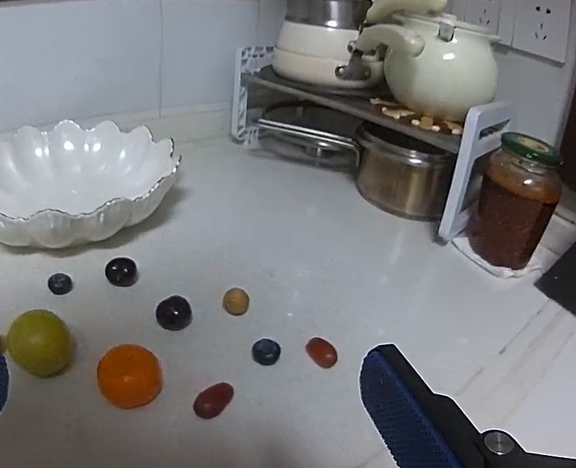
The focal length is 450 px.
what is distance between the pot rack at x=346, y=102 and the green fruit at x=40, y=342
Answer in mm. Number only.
468

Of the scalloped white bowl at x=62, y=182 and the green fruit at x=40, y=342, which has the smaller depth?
green fruit

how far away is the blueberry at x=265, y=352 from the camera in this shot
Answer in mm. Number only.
331

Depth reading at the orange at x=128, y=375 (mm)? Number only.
266

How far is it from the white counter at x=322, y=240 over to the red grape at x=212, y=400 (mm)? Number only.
264

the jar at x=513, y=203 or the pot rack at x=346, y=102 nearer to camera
jar

